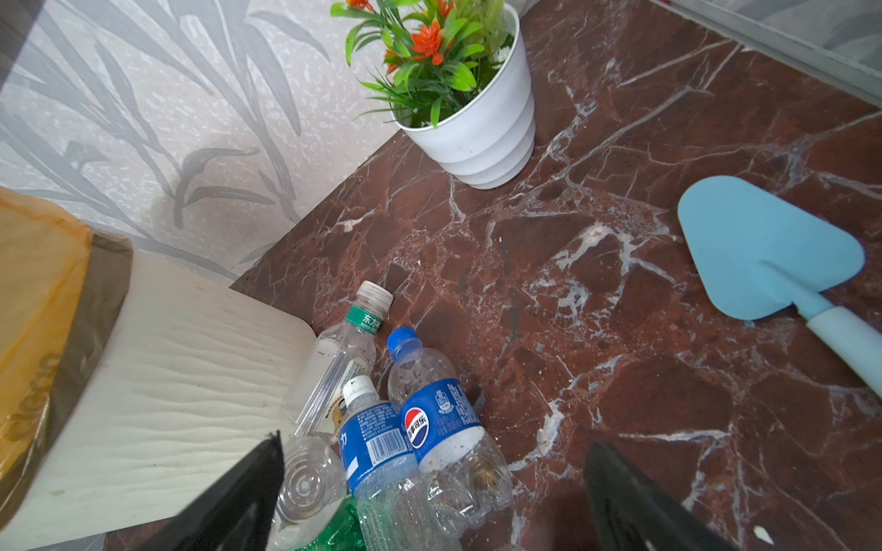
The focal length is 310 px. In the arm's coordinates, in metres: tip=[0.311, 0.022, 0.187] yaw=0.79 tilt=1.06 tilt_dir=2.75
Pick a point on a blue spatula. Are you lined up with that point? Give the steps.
Blue spatula: pixel (768, 253)
Spot straight below the gripper: (563, 450)
Gap right in the picture ≈ 0.148 m
Gap up in the picture ≈ 0.104 m
Picture right, in the arm's axes = (cos(yaw), sin(yaw)) = (cos(0.79), sin(0.79)) = (0.704, 0.710)
Picture up, in the arm's axes = (-sin(yaw), cos(yaw)) = (-0.710, 0.704)
Move = gap right × picture right + gap up × picture up = 0.148 × (0.704, 0.710) + 0.104 × (-0.710, 0.704) = (0.030, 0.178) m
New position = tip + move = (0.311, 0.022) + (0.030, 0.178) = (0.341, 0.200) m
Length of the move = √(0.030² + 0.178²) = 0.181 m
Lined up (within 0.02 m)? 0.181 ≥ 0.02, so no
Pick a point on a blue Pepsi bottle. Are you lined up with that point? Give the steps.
Blue Pepsi bottle: pixel (441, 419)
Spot straight below the gripper: (563, 450)
Gap right in the picture ≈ -0.069 m
Gap up in the picture ≈ 0.019 m
Picture right, in the arm's axes = (cos(yaw), sin(yaw)) = (cos(0.79), sin(0.79)) = (0.704, 0.710)
Picture up, in the arm's axes = (-sin(yaw), cos(yaw)) = (-0.710, 0.704)
Move = gap right × picture right + gap up × picture up = -0.069 × (0.704, 0.710) + 0.019 × (-0.710, 0.704) = (-0.062, -0.036) m
New position = tip + move = (0.311, 0.022) + (-0.062, -0.036) = (0.249, -0.014) m
Length of the move = √((-0.062)² + (-0.036)²) = 0.072 m
Lined up (within 0.02 m)? 0.072 ≥ 0.02, so no
